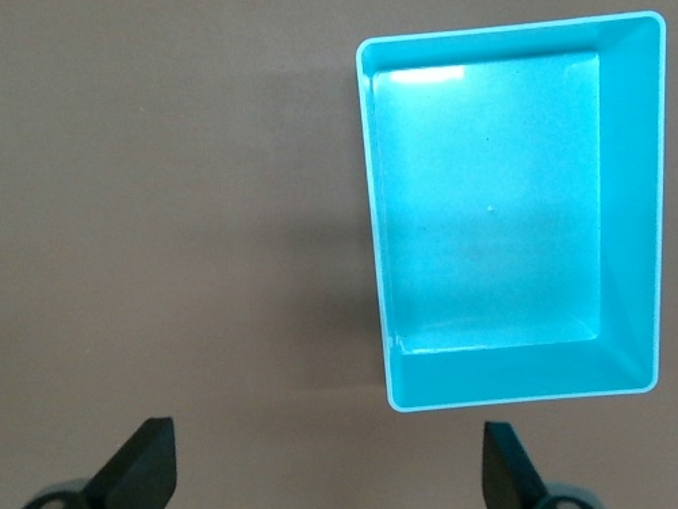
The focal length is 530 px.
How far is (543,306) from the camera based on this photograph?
1.773 ft

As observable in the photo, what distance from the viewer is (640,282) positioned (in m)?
0.45

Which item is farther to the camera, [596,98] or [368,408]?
[368,408]

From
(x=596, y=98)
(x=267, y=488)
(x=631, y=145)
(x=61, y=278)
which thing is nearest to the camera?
(x=631, y=145)

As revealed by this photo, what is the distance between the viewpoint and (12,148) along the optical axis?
545 mm

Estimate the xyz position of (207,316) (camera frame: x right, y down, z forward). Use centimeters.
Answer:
(-13.9, 6.5, 56.8)

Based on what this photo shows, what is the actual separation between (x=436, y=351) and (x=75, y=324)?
0.39 metres

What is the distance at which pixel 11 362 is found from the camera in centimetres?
59.6

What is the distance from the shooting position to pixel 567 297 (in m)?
0.54

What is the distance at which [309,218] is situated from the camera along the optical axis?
0.54 meters

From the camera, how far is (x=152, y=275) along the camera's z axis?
563 millimetres

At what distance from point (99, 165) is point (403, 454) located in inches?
17.63

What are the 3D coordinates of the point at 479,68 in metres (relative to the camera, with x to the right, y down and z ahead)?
(0.136, -0.180, 0.494)

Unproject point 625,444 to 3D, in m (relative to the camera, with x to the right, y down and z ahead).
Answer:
(0.320, 0.212, 0.566)

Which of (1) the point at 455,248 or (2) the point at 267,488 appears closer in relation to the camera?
(1) the point at 455,248

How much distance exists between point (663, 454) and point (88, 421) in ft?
2.12

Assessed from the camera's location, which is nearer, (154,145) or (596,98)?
(596,98)

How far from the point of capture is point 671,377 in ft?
1.79

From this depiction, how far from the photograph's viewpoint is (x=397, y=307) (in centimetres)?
55.2

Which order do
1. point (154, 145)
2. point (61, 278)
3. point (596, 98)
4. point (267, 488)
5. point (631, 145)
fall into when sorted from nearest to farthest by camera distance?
point (631, 145) < point (596, 98) < point (154, 145) < point (61, 278) < point (267, 488)

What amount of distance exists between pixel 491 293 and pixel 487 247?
50mm

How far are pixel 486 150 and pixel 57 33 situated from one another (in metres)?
0.43

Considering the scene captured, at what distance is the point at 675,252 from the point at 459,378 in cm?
26.1
